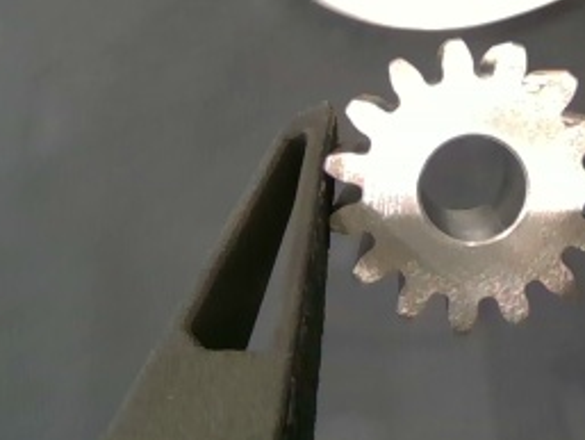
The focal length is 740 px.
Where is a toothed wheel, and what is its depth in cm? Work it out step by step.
Pixel: (470, 254)
Endpoints: (453, 41), (490, 298)
Apparent span = sqrt((490 - 453)^2 + (298 - 41)^2) = 260 px
Actual span ≈ 3.8 cm
Depth = focal length * actual span / apparent span = 740 * 3.8 / 260 = 10.8 cm
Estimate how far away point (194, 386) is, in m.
0.072
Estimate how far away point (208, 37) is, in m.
0.229
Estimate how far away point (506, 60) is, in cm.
10.6
